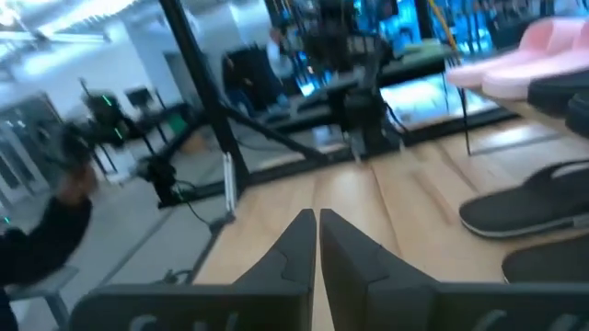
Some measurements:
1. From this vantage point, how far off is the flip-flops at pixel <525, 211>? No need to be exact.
0.39 m.
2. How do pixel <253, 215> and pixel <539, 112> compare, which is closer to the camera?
Pixel <539, 112>.
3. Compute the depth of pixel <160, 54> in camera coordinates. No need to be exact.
4.21 m.
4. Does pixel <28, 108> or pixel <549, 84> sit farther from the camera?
Pixel <28, 108>.
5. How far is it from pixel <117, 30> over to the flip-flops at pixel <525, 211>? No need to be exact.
4.84 m.
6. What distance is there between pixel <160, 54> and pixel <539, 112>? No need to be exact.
4.69 m.
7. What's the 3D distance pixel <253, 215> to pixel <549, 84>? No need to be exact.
0.53 m.
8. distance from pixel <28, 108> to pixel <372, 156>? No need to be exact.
4.70 m.
